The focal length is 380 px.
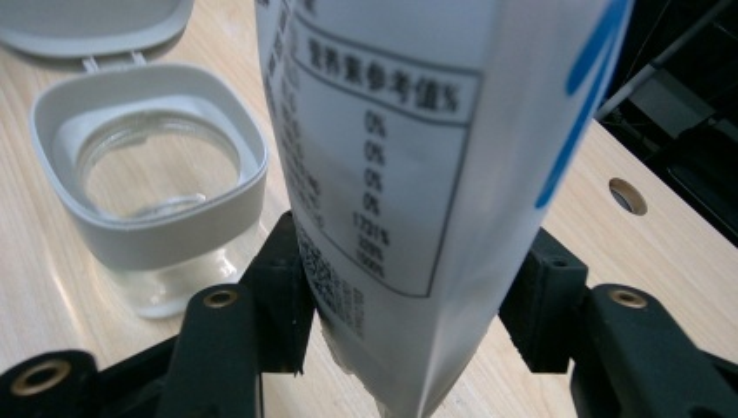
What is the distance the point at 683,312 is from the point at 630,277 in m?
0.055

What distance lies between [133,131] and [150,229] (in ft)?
0.233

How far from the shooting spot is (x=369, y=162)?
45 mm

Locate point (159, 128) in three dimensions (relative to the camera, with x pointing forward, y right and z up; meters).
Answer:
(0.179, -0.099, 0.038)

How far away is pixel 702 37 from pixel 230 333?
172.2 centimetres

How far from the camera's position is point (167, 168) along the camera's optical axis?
0.251 metres

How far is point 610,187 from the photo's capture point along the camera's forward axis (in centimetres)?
41.1

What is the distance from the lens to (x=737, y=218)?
0.895 meters

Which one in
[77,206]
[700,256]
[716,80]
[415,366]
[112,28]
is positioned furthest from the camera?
[716,80]

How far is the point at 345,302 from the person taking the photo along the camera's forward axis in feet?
0.214

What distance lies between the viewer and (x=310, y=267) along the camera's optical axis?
0.071 metres

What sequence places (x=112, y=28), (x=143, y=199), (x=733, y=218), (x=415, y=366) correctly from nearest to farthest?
(x=415, y=366) → (x=112, y=28) → (x=143, y=199) → (x=733, y=218)

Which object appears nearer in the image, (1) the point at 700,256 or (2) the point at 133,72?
(2) the point at 133,72

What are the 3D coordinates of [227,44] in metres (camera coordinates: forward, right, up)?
(0.333, -0.125, 0.145)

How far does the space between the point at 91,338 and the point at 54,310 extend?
0.078 ft

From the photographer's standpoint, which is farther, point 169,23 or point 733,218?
point 733,218

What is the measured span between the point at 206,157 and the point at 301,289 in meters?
0.218

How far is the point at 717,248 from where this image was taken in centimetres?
41.2

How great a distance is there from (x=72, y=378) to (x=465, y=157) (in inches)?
2.40

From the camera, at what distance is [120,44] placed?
0.159m

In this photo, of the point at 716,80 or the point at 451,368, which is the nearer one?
the point at 451,368

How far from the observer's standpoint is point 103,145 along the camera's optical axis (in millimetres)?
164

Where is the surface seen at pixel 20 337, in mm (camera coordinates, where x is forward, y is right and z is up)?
(179, -166, -61)
